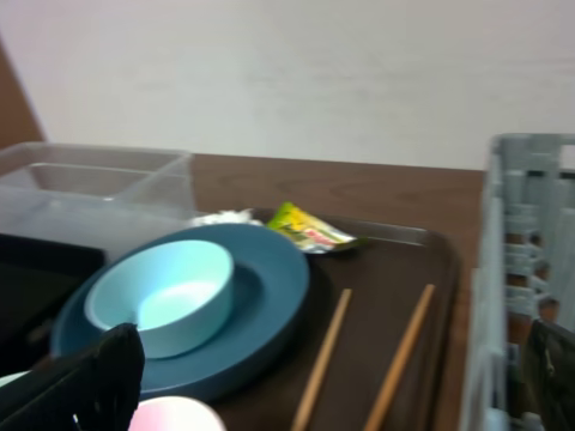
1. From the end effector's own viewpoint, up or down to point at the wooden chopstick at (x=386, y=393)?
down
2. In this image, is the blue bowl at (x=163, y=291) less than 60 cm from the tips of the fingers? Return a boolean.
true
3. what's the forward distance to the wooden chopstick at (x=386, y=393) from the fingertips along the gripper's pointing direction
In centimetres, please. A rough figure will do. Digits only.
12
4. Determine the left-right offset of the wooden chopstick at (x=386, y=393) from the fingertips. In centimetres, please. A rough figure will do.
4 right
